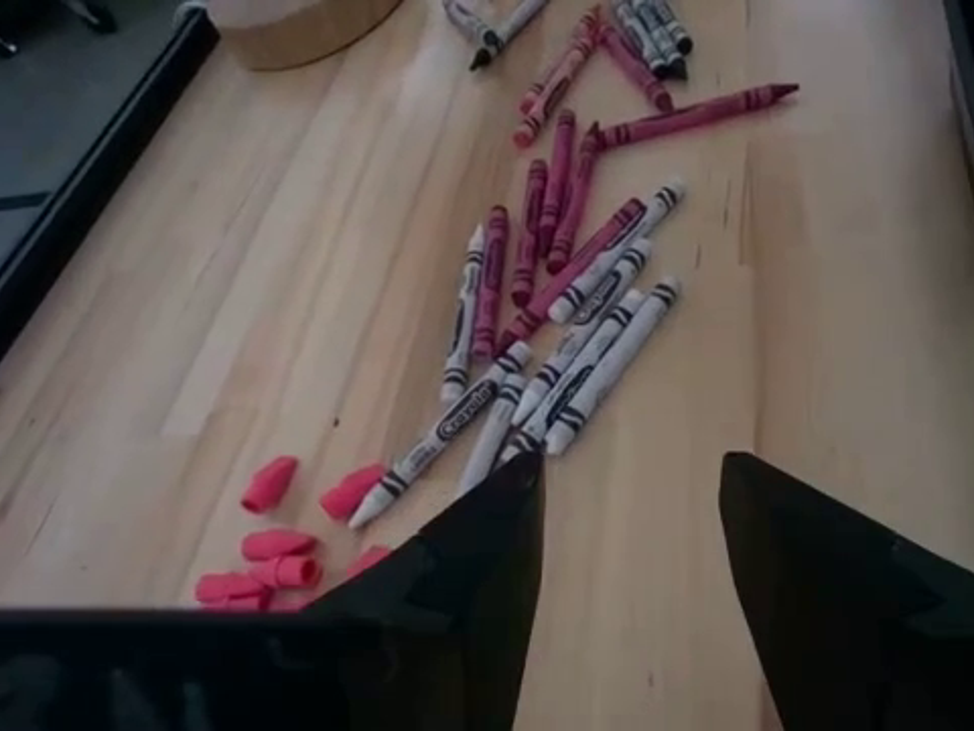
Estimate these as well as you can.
**The crayons at column 559, row 305: nearer than 30 cm to the end effector's fingertips?
[1] No
[2] Yes**
2

